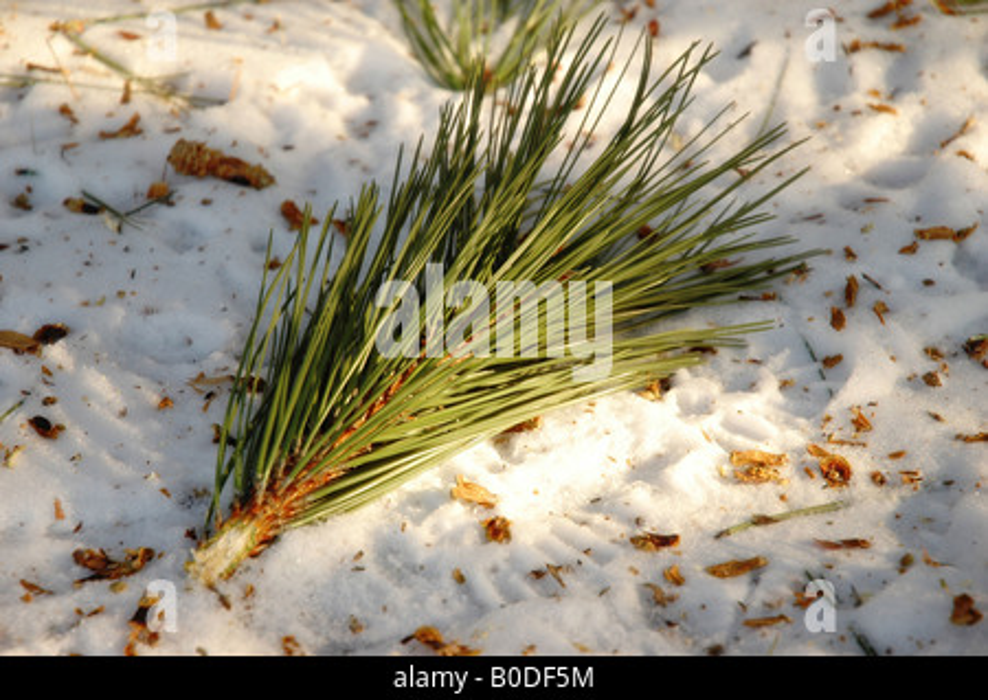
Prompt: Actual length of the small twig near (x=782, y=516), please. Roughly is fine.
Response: 4 centimeters

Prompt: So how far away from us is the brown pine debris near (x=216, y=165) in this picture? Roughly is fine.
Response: 48 centimeters

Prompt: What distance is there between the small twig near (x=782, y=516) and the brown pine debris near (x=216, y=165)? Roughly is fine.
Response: 23 centimeters

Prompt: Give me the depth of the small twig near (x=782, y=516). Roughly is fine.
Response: 38 centimeters

